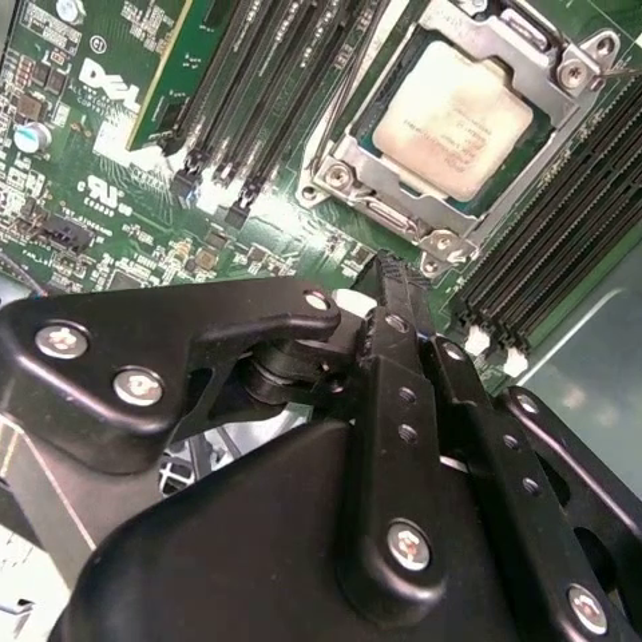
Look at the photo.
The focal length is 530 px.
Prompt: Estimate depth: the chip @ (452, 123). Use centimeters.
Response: 17.5 cm

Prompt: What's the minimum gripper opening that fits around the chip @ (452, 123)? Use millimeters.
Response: 43 mm

